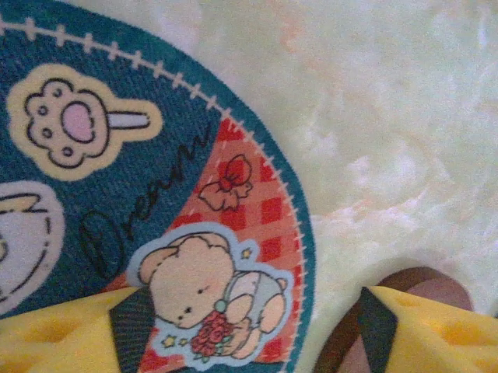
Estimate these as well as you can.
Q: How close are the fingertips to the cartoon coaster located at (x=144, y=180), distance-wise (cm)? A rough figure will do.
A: Looks like 4 cm.
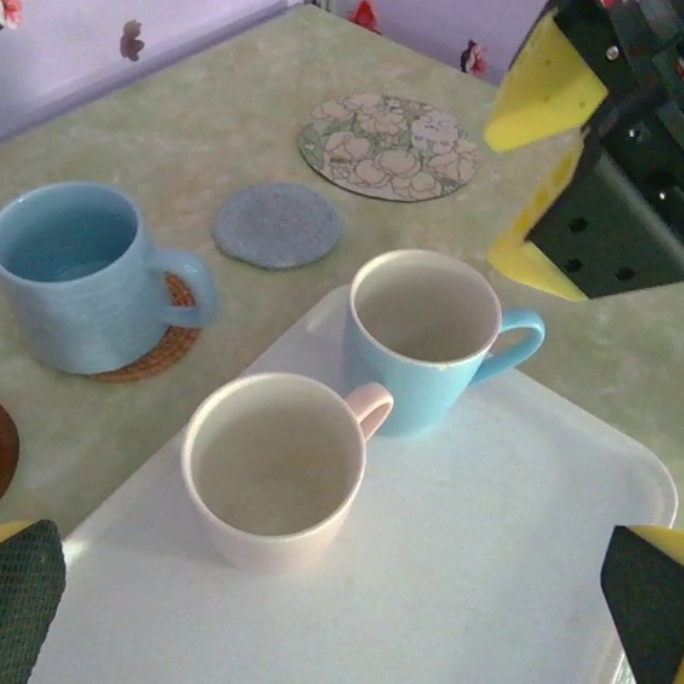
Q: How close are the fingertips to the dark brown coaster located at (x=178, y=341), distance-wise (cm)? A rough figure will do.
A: Looks like 32 cm.
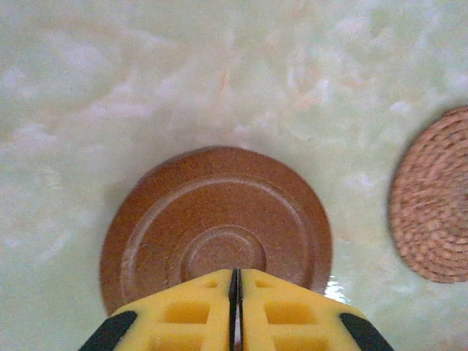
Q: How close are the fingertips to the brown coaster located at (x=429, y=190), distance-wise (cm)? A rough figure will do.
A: Looks like 13 cm.
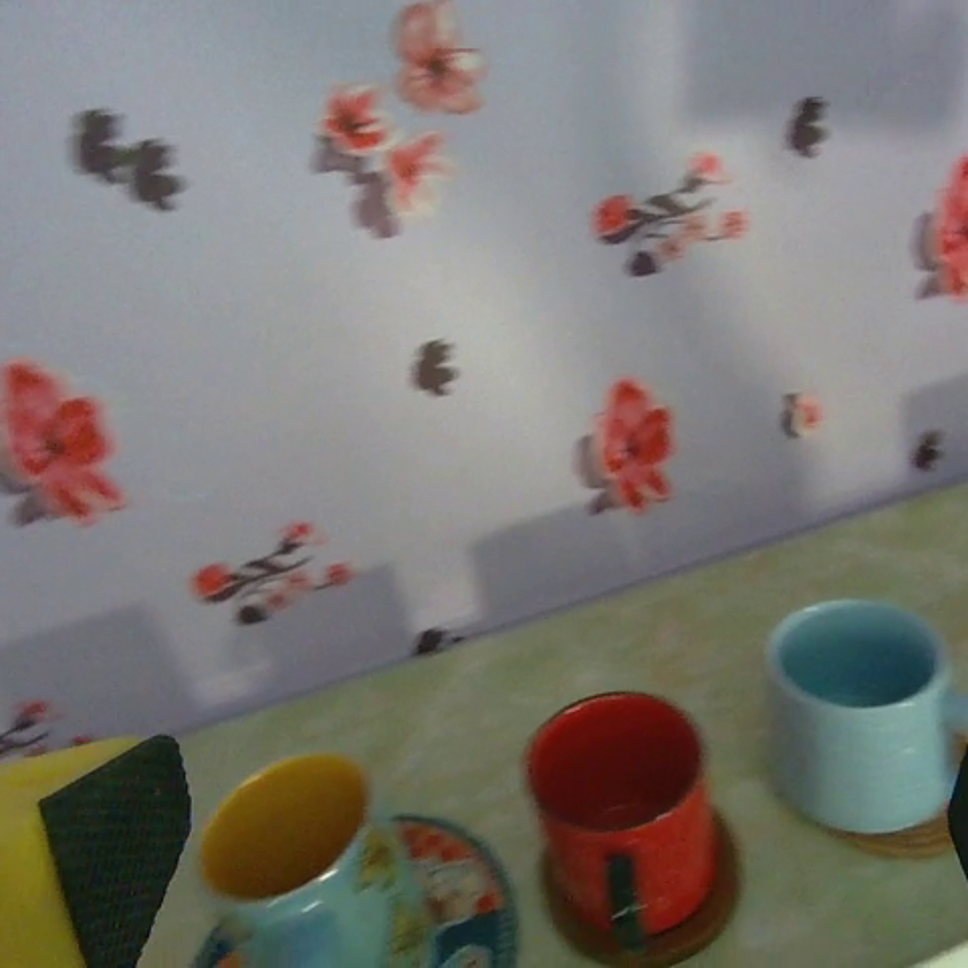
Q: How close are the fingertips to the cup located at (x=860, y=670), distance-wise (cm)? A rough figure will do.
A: Looks like 42 cm.
